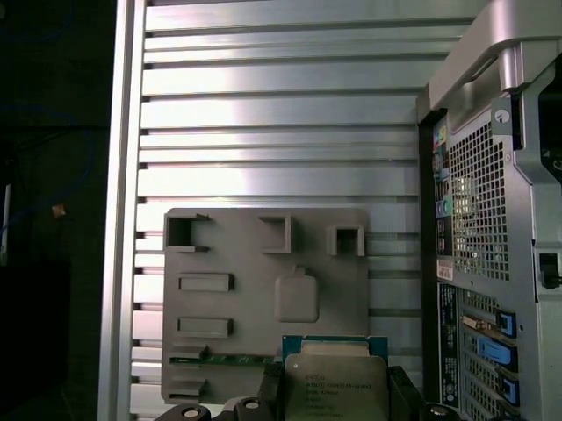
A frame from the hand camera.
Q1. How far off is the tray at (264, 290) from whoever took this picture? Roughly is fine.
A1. 36cm

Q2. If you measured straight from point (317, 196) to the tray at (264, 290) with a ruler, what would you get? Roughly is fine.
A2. 11cm

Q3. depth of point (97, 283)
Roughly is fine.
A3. 125cm

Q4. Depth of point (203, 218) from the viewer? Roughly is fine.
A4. 36cm

